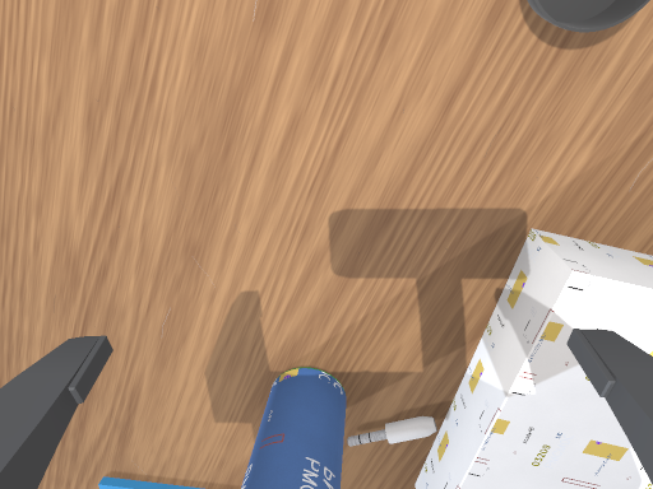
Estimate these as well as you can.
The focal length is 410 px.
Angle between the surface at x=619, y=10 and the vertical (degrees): 12
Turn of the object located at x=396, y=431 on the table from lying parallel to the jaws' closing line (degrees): 21
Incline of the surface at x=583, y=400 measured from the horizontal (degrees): 0
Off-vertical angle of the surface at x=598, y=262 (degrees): 0
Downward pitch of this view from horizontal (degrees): 65
